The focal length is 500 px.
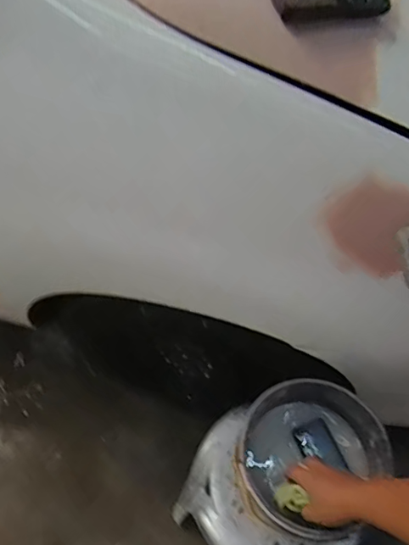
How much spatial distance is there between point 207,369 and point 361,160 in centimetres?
74.0

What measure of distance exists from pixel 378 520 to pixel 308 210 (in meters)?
0.386

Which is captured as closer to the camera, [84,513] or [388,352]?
[388,352]

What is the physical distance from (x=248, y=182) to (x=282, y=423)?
42.8 centimetres

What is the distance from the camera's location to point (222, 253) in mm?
835

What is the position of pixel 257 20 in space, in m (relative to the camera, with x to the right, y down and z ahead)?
(0.067, -0.316, 0.619)

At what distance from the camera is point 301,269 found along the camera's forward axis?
0.760 metres

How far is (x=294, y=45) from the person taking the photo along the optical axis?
62.9 cm

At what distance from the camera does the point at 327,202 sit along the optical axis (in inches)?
25.09

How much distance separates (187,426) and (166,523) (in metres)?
0.277

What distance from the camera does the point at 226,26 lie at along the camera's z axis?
0.618 metres

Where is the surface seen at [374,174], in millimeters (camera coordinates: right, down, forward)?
(221, -128, 642)

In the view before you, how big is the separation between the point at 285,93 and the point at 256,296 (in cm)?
36.3

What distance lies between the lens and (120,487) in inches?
56.59

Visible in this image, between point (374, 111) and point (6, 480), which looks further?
point (6, 480)

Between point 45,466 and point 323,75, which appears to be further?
point 45,466

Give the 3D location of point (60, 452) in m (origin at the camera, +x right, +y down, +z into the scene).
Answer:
(-0.412, 0.515, 1.424)

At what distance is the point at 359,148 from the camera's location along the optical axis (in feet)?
2.050

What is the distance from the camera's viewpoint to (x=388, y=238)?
2.209 feet

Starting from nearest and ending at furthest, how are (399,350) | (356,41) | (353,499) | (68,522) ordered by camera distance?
(353,499), (356,41), (399,350), (68,522)

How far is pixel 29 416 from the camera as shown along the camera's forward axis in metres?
1.509

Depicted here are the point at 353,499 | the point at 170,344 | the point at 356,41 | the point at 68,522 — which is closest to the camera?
the point at 353,499

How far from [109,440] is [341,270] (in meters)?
1.012
